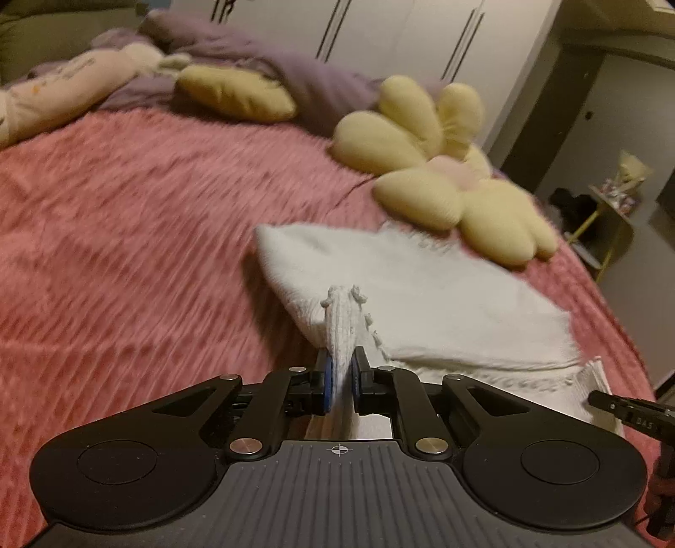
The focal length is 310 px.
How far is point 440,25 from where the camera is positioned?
1.44 metres

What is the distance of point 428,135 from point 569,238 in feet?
5.73

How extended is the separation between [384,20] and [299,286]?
2.06 meters

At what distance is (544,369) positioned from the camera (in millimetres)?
310

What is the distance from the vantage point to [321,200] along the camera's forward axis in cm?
43.8

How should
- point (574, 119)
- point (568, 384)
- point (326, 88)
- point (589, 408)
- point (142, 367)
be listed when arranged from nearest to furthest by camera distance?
point (142, 367) → point (589, 408) → point (568, 384) → point (326, 88) → point (574, 119)

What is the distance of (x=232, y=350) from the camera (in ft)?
0.77

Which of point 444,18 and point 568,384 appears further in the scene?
point 444,18

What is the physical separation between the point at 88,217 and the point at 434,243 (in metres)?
0.45

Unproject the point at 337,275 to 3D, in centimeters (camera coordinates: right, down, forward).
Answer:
(-0.1, -0.3, 30.5)

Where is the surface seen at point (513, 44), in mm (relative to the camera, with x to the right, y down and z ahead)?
(1169, -1564, 1418)

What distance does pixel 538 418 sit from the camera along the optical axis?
0.203 feet

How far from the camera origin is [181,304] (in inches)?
9.80

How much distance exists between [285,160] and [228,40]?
0.58m

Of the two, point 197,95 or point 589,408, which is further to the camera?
point 197,95

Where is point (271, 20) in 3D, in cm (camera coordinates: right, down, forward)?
(-43.0, -167.4, 150.0)

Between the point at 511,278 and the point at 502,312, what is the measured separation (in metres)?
0.11

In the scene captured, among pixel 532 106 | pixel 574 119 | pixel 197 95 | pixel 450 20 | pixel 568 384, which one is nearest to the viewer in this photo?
pixel 568 384

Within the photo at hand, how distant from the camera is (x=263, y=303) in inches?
11.20

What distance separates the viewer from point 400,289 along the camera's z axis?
0.33 meters

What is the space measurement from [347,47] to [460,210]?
1772mm

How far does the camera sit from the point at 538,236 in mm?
537

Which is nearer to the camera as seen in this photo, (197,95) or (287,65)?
(197,95)
